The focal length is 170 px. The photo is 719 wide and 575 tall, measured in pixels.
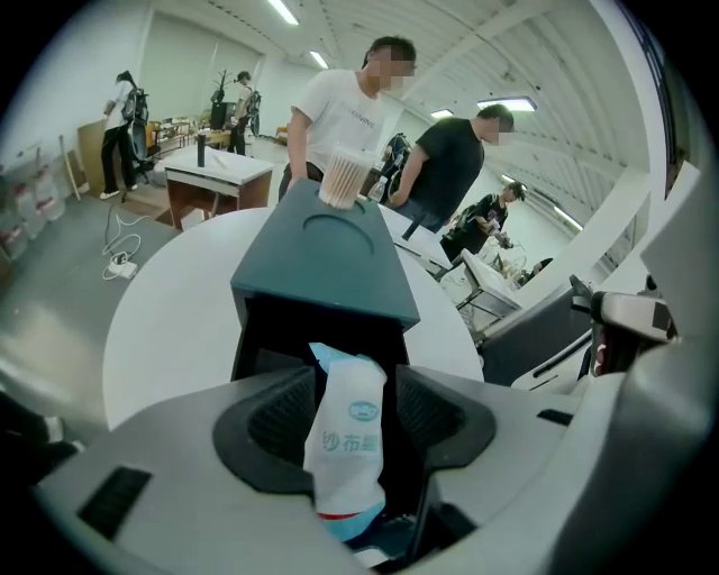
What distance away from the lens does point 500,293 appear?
128.6 centimetres

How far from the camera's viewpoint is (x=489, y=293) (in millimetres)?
1271

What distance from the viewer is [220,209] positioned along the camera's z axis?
1037mm

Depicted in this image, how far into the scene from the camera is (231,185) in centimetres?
76.2

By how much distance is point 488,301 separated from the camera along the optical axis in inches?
53.93

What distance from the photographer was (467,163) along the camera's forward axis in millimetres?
912

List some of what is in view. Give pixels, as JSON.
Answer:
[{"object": "box", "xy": [327, 253]}]

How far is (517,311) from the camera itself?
1472mm
